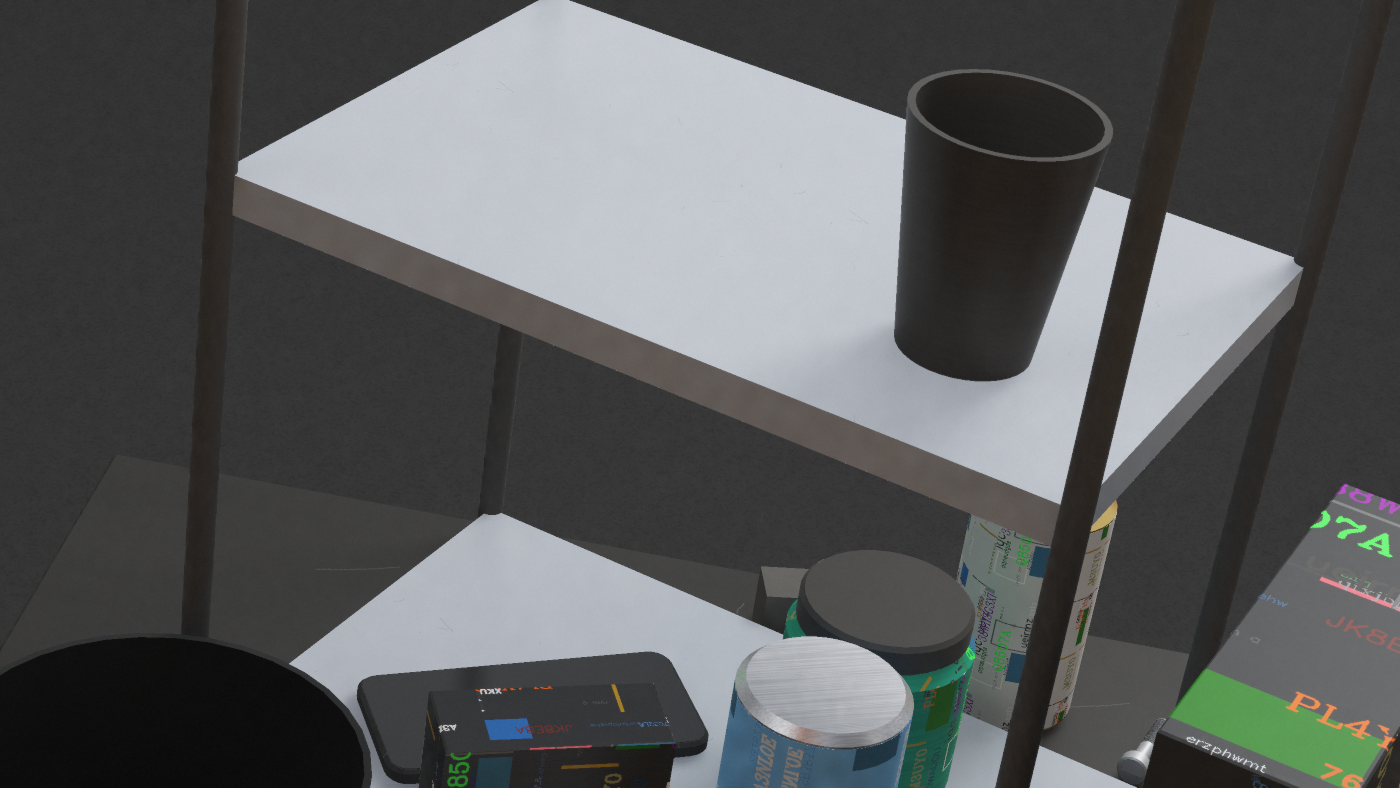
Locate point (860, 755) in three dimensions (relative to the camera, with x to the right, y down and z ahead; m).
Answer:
(0.064, 0.145, 1.203)

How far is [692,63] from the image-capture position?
1322 millimetres

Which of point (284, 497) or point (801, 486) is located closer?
point (284, 497)

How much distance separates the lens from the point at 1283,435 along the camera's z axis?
336.3 centimetres

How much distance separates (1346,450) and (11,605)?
1.481m

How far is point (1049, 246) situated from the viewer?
3.545 ft

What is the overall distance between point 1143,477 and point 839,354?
7.131 ft

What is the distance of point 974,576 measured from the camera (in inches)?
55.11

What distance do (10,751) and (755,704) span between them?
1.011ft

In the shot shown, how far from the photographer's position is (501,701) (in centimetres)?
111.2

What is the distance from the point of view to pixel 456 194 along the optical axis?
1.184 meters

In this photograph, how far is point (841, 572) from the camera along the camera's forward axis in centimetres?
132.7

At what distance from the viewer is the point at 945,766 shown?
4.381 feet

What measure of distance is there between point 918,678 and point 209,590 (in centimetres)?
30.5

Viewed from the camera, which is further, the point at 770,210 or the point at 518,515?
the point at 518,515

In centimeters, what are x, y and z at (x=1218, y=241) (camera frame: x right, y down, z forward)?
(21.4, -6.3, 123.9)
